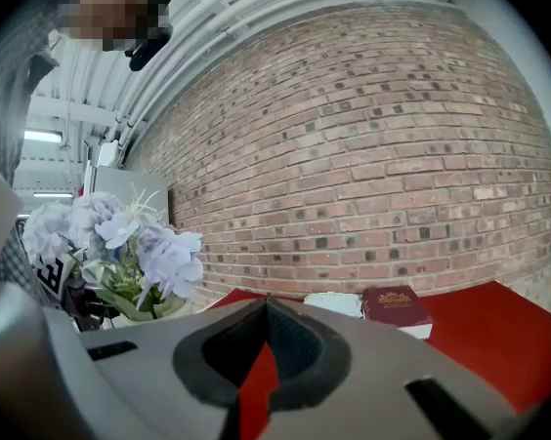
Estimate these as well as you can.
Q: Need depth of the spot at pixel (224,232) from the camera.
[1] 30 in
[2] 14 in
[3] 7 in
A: 1
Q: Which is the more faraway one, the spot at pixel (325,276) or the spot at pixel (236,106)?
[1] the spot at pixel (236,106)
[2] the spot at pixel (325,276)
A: 1
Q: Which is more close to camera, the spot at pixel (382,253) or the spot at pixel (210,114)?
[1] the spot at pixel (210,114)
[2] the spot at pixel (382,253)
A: 2
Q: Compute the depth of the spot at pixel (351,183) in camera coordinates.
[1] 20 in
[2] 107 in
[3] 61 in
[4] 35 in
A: 1
